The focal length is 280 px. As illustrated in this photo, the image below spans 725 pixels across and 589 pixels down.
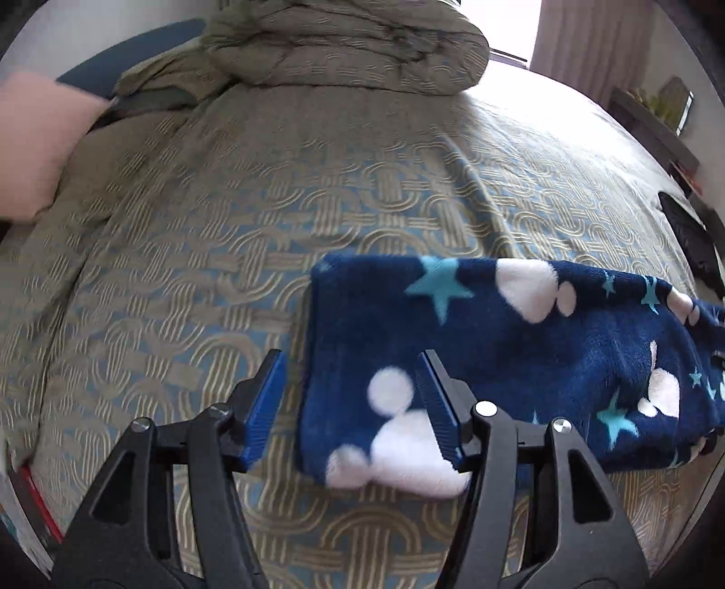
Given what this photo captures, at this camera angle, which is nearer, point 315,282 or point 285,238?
point 315,282

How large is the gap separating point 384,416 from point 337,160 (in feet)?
0.978

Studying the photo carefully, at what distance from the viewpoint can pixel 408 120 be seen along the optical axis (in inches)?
15.52

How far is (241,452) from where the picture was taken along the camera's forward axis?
0.064 m

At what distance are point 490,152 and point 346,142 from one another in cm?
21.7

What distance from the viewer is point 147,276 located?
24.2cm

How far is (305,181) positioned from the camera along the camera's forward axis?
307mm

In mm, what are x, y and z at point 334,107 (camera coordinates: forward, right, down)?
(425, -30, -323)

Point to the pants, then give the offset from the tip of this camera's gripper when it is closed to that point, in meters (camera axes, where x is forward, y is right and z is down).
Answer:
(498, 354), offset (0.045, 0.105, 0.012)

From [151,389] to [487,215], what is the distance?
363 millimetres

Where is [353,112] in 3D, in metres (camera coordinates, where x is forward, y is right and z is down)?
(0.409, 0.004, -0.297)

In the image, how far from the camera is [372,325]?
0.184 metres

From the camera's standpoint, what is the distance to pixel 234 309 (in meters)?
0.222

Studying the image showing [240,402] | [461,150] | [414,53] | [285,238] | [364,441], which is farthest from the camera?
[414,53]

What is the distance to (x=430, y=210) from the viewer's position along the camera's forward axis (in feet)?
0.919

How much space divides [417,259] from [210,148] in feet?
1.234

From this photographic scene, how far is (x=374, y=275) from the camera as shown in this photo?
0.195 meters

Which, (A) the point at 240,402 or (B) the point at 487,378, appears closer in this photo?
(A) the point at 240,402
